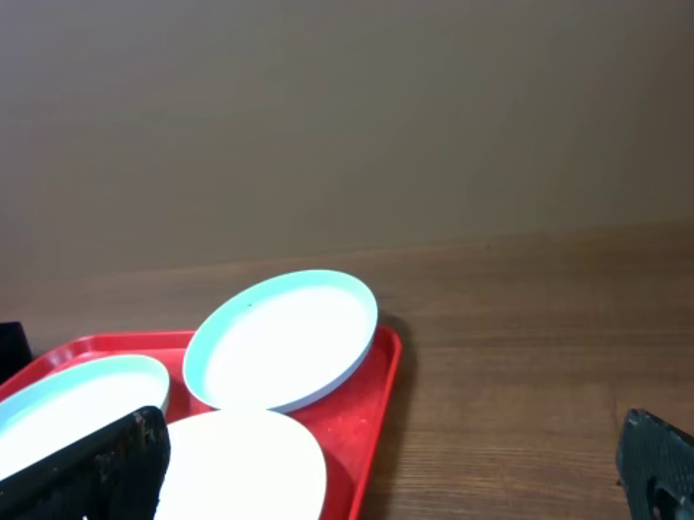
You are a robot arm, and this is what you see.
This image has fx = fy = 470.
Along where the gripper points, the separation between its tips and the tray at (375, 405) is 21.5 centimetres.
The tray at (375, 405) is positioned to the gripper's left.
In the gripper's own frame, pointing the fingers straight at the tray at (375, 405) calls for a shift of 1.6 centimetres left and 18.7 centimetres down.
